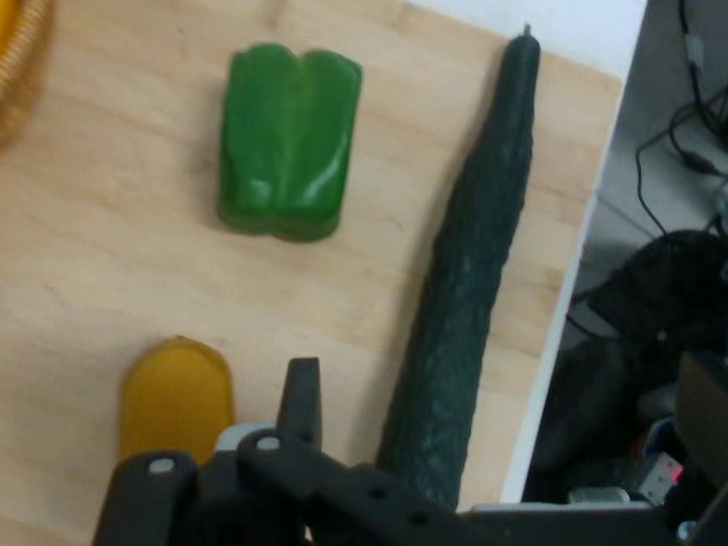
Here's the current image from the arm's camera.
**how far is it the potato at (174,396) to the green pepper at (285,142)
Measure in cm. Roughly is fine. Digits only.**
12

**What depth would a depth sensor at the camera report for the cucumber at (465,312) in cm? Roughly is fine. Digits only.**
36

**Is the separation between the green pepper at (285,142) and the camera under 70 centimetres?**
Yes.

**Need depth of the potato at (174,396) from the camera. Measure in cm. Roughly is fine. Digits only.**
32

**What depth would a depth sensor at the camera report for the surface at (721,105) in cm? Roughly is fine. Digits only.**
115

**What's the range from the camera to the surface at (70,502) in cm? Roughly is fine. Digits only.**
35

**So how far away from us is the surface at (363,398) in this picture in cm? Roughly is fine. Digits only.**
38

